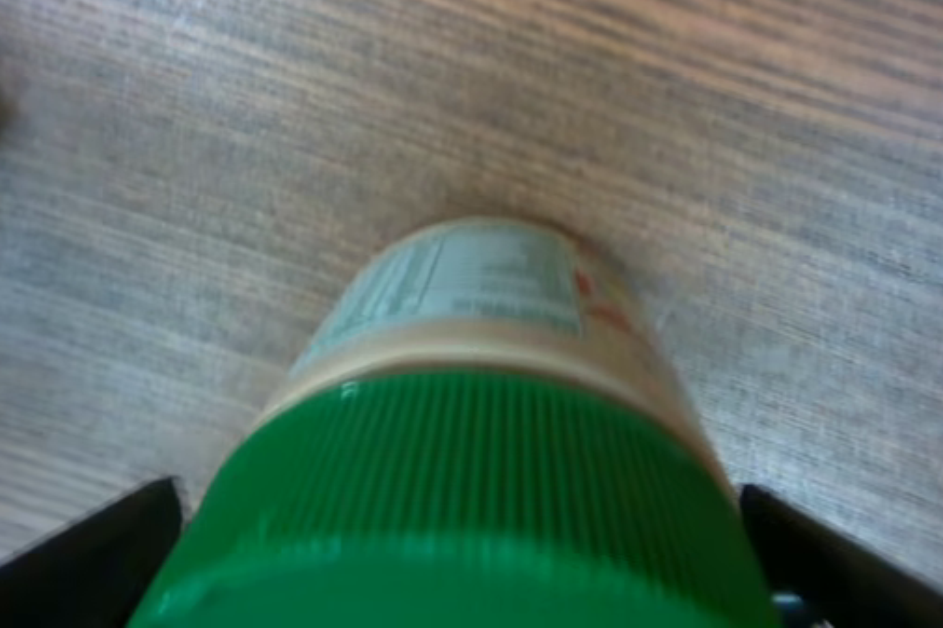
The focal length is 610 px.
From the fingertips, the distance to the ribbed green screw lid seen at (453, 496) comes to 49mm.
